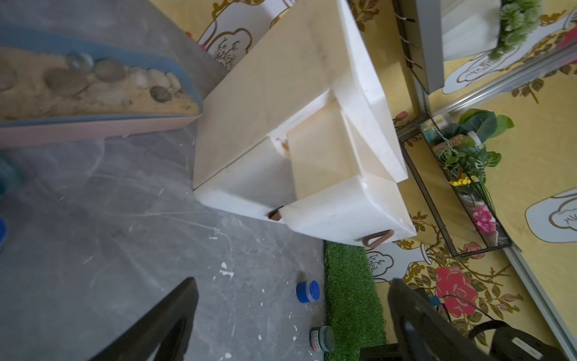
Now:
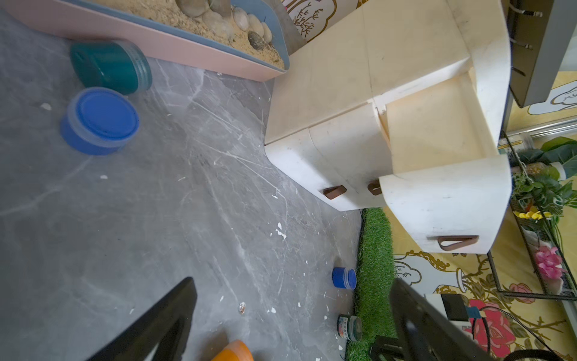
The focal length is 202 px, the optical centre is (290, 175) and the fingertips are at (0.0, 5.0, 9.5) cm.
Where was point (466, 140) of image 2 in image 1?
[341, 160]
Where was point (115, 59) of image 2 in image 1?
out of view
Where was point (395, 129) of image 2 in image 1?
[294, 156]
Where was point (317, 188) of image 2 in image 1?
[262, 214]
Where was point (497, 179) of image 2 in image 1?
[358, 195]
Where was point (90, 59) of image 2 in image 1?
out of view
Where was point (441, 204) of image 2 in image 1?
[336, 220]
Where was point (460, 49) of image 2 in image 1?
[324, 82]
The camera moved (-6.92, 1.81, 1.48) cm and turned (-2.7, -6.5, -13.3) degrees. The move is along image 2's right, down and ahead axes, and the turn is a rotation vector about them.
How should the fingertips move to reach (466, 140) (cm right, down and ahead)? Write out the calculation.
In image 1: (341, 160)
Lens distortion: small
With the camera's turn undone = (341, 160) rotated by (2.7, 6.5, 13.3) degrees = (370, 165)
Disparity in x = 370 - 466 = -96 px
Pixels from centre = 370 - 290 = 80 px
Depth = (focal length * move right - pixels from centre * move ahead) / disparity = (202 * (-6.92) - 80 * 1.48) / (-96) = (-1397.84 - 118.4) / (-96) = -1516.24 / (-96) = 15.8 cm
Right of the camera ~ 13.9 cm
Down from the camera ~ -2.6 cm
From the fingertips = (right, down, depth) - fingertips = (13.9, -2.6, 15.8) - (0.0, 5.0, 9.5) = (13.9, -7.6, 6.3) cm
Between the fingers? no
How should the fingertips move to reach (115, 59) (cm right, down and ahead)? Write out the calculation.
In image 1: out of view, so can't triangulate
Estimated depth ~ 13.7 cm
Right of the camera ~ -12.0 cm
Down from the camera ~ -7.4 cm
From the fingertips = (right, down, depth) - fingertips = (-12.0, -7.4, 13.7) - (0.0, 5.0, 9.5) = (-12.0, -12.4, 4.2) cm
Between the fingers? no
